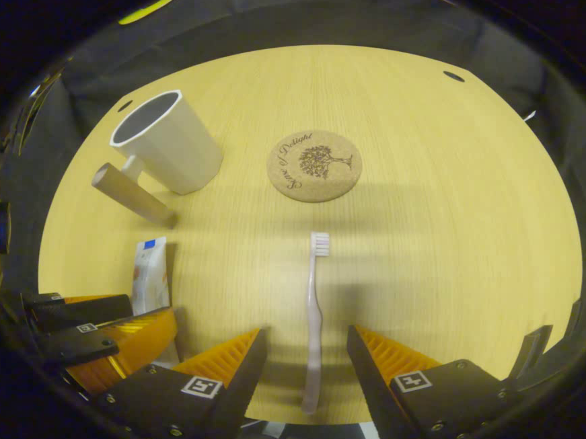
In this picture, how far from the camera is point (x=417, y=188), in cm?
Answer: 17.5cm
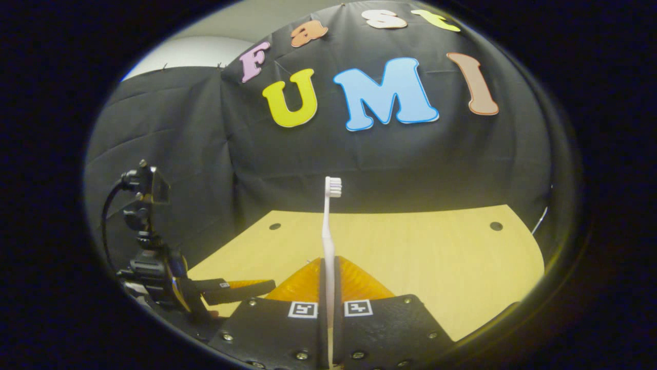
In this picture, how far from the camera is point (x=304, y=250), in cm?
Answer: 47.0cm
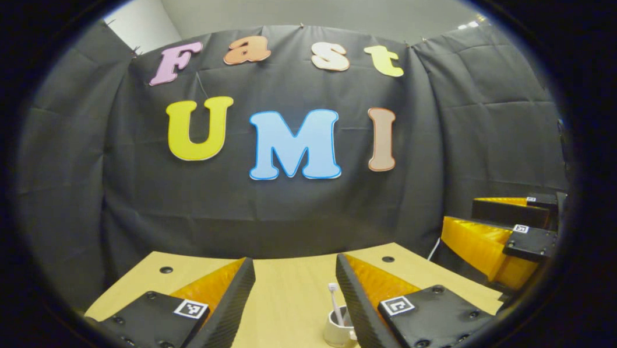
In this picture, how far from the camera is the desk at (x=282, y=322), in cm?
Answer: 33.3cm
